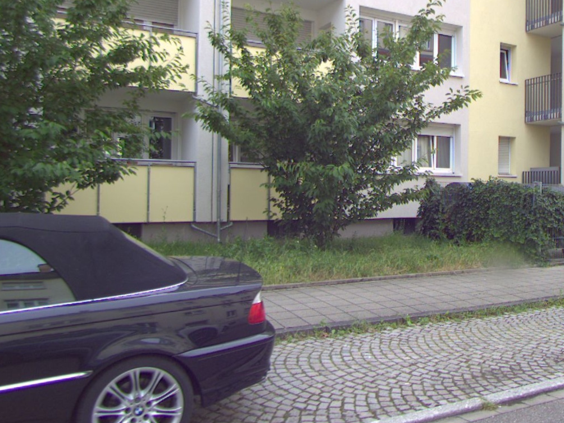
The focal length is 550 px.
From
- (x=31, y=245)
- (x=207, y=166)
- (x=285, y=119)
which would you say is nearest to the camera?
(x=31, y=245)

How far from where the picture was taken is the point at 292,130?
10.9m

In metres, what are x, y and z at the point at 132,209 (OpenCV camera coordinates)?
(-3.10, -0.06, 12.28)

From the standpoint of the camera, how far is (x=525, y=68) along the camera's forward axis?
16.4 metres

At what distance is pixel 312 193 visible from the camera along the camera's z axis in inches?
376

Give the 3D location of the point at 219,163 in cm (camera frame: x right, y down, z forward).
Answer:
(-138, -106, 1284)

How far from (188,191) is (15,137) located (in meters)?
4.79

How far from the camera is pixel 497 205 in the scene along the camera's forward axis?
1068 centimetres

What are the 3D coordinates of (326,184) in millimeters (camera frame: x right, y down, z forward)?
(765, -443, 9381)

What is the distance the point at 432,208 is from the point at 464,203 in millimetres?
1068

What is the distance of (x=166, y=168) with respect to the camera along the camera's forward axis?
12478 mm

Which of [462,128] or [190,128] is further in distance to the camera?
[462,128]

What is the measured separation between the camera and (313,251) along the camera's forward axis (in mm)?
9339

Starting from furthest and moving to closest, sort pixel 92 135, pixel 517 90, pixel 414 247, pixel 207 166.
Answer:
1. pixel 517 90
2. pixel 207 166
3. pixel 414 247
4. pixel 92 135

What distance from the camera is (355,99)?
9980 millimetres

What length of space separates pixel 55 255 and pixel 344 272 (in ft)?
18.8

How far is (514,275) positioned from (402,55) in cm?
396

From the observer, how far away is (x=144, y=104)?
1383 cm

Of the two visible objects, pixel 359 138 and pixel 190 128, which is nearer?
pixel 359 138

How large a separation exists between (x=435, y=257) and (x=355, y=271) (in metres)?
1.67

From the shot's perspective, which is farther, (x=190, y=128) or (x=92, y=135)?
(x=190, y=128)

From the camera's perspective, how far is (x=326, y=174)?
30.1 feet

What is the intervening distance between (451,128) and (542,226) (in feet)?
20.4
